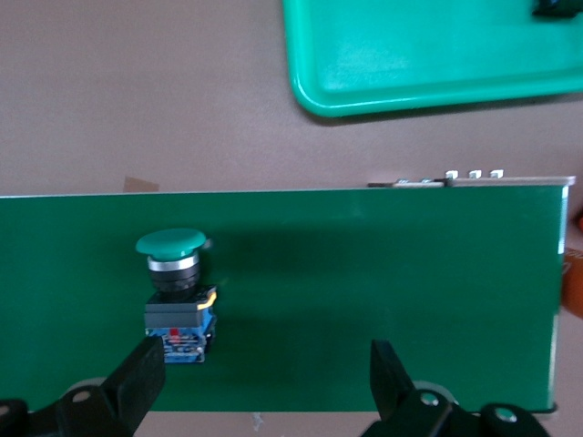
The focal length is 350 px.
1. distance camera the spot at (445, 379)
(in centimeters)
23.1 cm, roughly.
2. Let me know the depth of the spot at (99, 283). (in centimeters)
It's about 22.8 cm away.
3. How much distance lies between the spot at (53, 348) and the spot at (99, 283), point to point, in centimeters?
They're about 5.7 cm apart.
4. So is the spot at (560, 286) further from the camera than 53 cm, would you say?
No.
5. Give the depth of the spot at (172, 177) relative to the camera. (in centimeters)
The spot at (172, 177) sits about 29.1 cm away.
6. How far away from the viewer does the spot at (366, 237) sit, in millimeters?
Looks like 221 mm.
